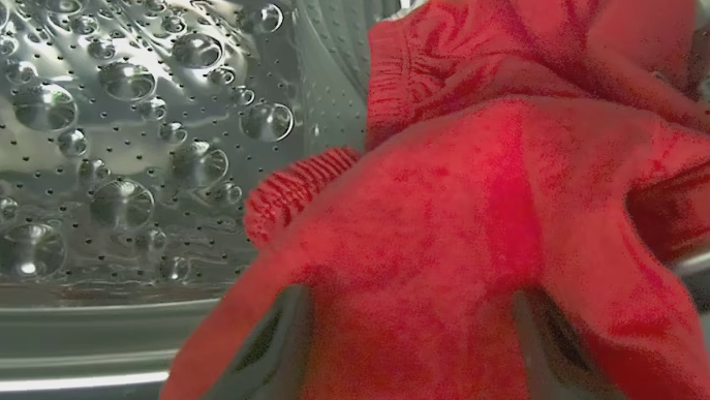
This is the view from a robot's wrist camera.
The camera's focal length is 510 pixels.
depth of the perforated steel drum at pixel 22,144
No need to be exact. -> About 26 centimeters.
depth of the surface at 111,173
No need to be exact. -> About 27 centimeters.
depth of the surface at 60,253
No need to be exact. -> About 24 centimeters.
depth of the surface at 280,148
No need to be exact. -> About 28 centimeters.
